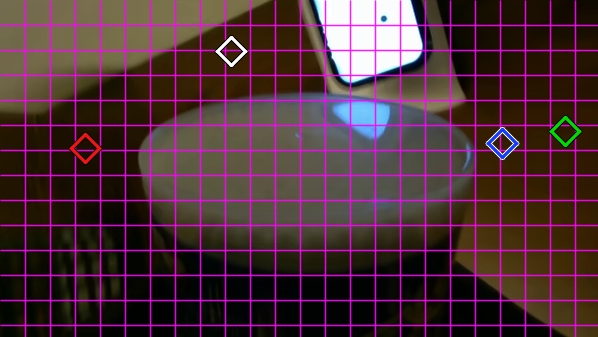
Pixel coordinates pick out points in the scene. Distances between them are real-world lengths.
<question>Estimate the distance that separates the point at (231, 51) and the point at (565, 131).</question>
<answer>34 centimeters</answer>
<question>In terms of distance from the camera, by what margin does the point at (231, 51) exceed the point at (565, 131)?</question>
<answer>17 centimeters</answer>
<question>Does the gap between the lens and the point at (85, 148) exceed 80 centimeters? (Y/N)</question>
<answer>N</answer>
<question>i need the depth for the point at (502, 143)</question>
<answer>25 centimeters</answer>
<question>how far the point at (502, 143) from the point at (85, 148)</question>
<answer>67 centimeters</answer>
